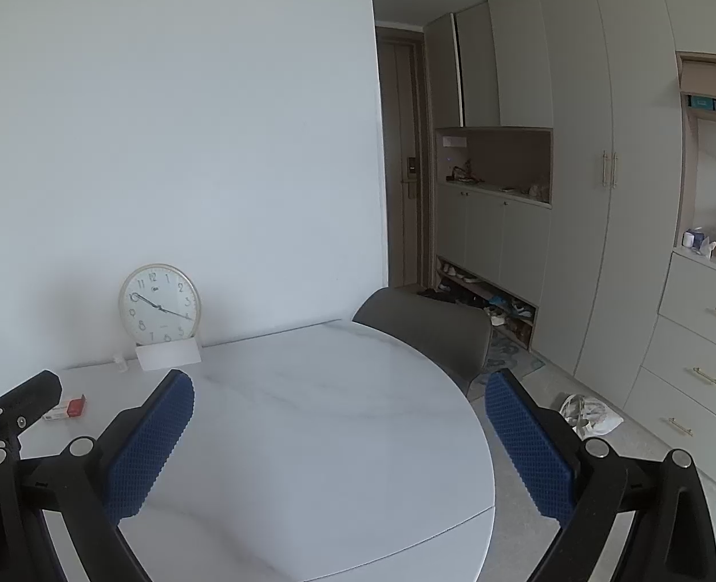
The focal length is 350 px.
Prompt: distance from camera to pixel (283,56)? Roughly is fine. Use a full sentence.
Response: The camera's distance to pixel (283,56) comes out to 824 mm.

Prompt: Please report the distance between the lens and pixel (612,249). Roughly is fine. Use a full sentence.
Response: Looking through the camera, pixel (612,249) is about 1431 mm away.

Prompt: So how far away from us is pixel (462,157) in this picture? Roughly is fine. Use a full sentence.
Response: Pixel (462,157) is at a depth of 2722 mm.

